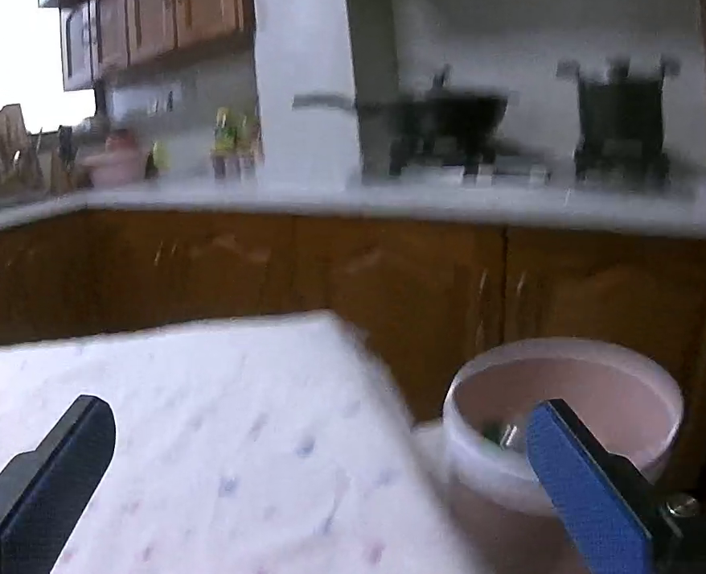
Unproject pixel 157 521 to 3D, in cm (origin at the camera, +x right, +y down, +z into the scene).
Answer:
(-13.4, 16.8, 30.1)

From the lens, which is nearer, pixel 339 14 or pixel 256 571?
pixel 256 571

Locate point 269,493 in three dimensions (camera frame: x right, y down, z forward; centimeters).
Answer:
(-5.8, 15.1, 33.4)

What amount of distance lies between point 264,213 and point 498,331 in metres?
0.578

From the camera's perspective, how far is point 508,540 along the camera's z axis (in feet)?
1.080

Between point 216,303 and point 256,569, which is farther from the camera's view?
point 216,303

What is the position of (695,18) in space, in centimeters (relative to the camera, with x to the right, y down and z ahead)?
(92.3, -67.5, 92.2)

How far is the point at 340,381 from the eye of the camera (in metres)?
0.483

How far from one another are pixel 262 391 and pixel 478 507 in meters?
0.237

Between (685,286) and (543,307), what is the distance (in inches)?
10.46

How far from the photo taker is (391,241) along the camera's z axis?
960mm

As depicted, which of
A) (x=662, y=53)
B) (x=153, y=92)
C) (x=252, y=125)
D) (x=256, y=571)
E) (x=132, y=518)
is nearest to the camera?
(x=256, y=571)

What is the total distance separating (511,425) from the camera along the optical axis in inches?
18.86

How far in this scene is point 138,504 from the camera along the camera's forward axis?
12.39 inches

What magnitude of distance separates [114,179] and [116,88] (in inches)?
24.07

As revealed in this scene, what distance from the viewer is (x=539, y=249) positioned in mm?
818

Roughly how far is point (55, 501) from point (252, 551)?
240mm

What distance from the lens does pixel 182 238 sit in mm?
1278

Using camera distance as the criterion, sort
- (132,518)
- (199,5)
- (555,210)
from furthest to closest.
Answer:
(199,5) → (555,210) → (132,518)

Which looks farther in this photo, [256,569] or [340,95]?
[340,95]

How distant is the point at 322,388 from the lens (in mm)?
475

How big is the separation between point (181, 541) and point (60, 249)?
1.473 metres

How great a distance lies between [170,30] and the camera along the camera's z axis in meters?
1.441
